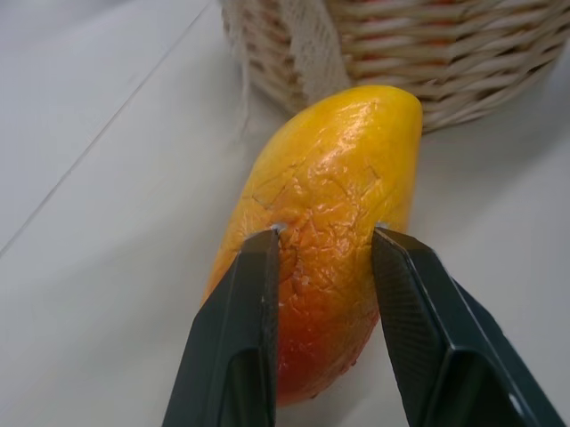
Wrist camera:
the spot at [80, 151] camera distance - 22.6 cm
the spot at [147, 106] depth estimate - 24.1 cm
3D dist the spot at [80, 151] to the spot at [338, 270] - 20.5 cm
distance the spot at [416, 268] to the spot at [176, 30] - 29.8 cm
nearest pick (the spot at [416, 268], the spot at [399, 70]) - the spot at [416, 268]
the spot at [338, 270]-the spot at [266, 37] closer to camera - the spot at [338, 270]
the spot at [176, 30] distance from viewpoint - 29.1 cm
